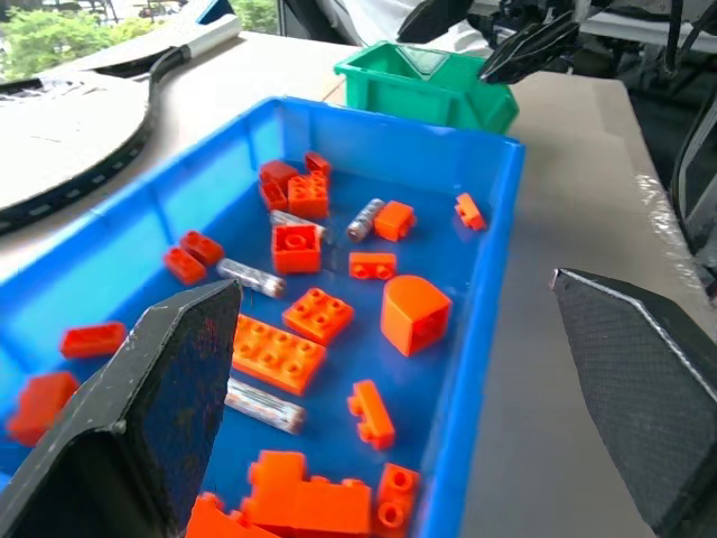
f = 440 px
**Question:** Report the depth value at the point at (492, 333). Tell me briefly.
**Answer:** The point at (492, 333) has a depth from the camera of 0.194 m.

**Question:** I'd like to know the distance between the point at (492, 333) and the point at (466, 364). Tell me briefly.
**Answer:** The 3D distance between the point at (492, 333) and the point at (466, 364) comes to 0.024 m.

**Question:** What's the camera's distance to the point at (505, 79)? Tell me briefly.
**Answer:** The distance between the lens and the point at (505, 79) is 0.286 m.

